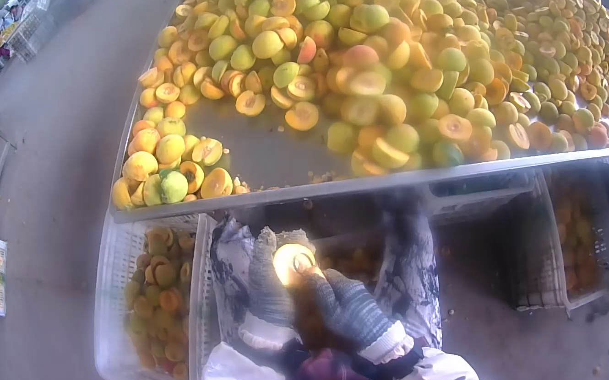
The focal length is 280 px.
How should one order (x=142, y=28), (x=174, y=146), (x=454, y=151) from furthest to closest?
(x=142, y=28)
(x=174, y=146)
(x=454, y=151)

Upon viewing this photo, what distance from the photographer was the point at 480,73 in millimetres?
497

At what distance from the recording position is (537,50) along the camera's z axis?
562 mm

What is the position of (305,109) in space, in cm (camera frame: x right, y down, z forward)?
(0.0, -16.2, 54.8)

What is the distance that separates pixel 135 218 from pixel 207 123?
0.28 metres

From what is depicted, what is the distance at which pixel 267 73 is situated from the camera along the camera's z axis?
575mm

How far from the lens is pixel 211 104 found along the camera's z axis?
63.3 centimetres

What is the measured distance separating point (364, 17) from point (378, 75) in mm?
157

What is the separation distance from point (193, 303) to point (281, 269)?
36.1cm

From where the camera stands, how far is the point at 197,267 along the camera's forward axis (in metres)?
0.61

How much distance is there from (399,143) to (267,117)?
28.3cm

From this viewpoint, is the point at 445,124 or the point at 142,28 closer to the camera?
the point at 445,124

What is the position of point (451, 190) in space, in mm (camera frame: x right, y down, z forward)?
(354, 0, 615)

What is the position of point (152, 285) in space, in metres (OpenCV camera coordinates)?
(-0.442, 0.271, 0.697)

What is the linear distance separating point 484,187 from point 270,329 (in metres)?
0.65

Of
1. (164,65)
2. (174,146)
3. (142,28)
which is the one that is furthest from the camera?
(142,28)

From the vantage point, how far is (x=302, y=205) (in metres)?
0.92

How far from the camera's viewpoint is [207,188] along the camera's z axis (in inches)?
19.47

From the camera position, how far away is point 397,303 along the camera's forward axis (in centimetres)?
44.2

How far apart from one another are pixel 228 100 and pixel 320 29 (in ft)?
0.87

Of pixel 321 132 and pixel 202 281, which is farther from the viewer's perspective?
pixel 202 281

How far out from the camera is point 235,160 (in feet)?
1.86

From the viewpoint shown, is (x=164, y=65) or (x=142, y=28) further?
(x=142, y=28)
